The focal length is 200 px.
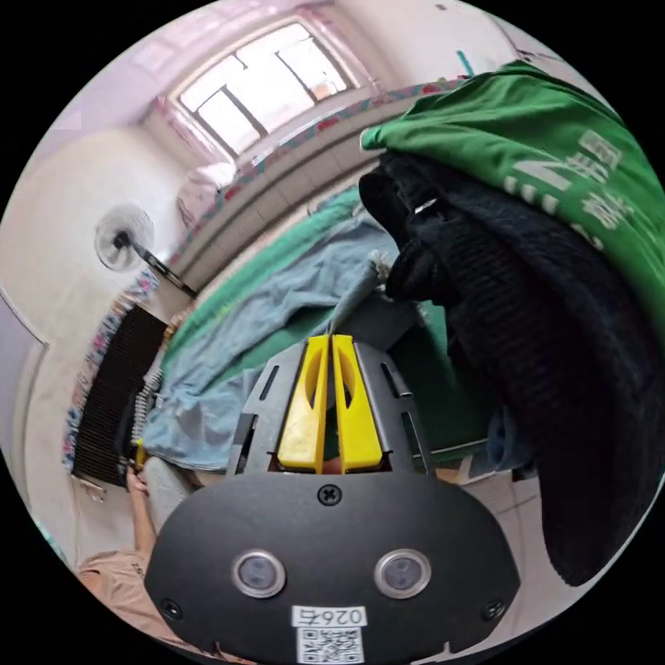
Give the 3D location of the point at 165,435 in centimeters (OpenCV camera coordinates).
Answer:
(-51.0, 30.4, 44.0)

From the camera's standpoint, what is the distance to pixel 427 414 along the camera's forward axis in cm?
19.5

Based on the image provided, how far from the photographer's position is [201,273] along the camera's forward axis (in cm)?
161.3

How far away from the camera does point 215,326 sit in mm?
659

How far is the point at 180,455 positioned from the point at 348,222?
0.741 meters

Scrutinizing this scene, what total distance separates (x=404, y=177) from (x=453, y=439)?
0.277 meters

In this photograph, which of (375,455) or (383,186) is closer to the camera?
(375,455)

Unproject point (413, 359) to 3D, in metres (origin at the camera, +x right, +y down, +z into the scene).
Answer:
(0.100, 0.033, 0.237)

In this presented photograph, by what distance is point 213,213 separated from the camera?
1248mm

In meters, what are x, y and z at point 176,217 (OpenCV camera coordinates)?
(-1.949, -1.451, 1.858)

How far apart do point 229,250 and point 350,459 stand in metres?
1.847

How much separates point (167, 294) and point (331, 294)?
1886mm

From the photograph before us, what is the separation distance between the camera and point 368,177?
218mm

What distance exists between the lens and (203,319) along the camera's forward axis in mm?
818

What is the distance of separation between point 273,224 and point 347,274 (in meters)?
1.341

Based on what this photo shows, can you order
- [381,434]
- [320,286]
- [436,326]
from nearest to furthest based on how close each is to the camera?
1. [381,434]
2. [436,326]
3. [320,286]

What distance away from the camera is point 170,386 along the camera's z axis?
2.203ft

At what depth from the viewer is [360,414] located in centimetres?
7.2

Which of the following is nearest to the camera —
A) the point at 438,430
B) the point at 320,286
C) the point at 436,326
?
the point at 438,430

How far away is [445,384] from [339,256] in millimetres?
347

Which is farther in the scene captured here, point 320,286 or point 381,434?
point 320,286

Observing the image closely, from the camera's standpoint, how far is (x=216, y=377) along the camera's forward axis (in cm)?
49.9

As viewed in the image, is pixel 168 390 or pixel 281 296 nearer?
pixel 281 296
